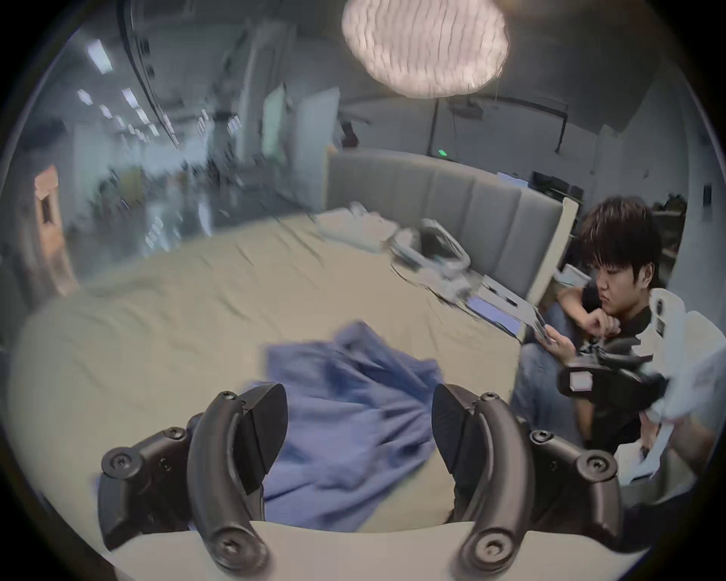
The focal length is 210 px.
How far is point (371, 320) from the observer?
1.506ft

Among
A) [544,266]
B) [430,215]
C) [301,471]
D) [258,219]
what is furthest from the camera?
[258,219]

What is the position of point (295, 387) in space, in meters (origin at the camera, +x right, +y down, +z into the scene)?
(-0.103, 0.145, 0.293)

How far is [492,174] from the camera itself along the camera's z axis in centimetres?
58.3

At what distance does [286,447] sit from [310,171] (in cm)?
336.5

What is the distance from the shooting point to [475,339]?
442 millimetres

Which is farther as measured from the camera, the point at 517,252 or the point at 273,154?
the point at 273,154

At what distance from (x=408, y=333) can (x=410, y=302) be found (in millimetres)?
115

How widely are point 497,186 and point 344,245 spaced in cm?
58.3

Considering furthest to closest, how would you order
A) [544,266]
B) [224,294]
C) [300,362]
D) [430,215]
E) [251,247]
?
[430,215] → [251,247] → [544,266] → [224,294] → [300,362]

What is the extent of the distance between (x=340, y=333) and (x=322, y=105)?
3.222 metres

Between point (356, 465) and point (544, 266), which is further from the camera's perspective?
point (544, 266)

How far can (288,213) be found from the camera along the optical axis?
3017 millimetres

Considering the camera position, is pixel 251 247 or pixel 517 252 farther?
pixel 251 247

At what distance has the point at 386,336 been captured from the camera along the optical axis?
1.382 ft

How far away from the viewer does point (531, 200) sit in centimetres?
49.7

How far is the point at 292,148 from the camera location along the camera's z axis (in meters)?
3.055

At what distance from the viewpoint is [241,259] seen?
610 millimetres

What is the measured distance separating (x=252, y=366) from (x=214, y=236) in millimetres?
730

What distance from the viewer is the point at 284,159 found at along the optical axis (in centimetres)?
307.9

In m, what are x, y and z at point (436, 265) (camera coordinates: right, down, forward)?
(0.230, -0.083, 0.652)

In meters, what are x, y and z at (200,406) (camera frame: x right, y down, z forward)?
(-0.243, 0.172, 0.231)

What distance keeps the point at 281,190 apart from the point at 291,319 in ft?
13.702
